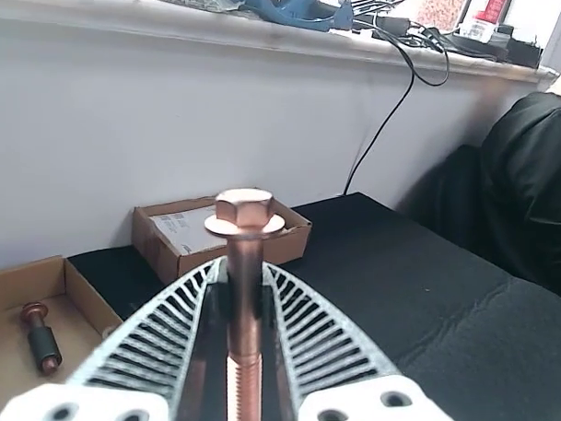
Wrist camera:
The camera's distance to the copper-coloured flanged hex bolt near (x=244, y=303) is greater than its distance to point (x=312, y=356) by thirty-four millimetres.
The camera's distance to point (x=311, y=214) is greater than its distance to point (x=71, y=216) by two hundred twenty-one millimetres.
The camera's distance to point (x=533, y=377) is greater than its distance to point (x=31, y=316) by ninety millimetres.
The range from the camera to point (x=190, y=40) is four hundred thirty-three millimetres.
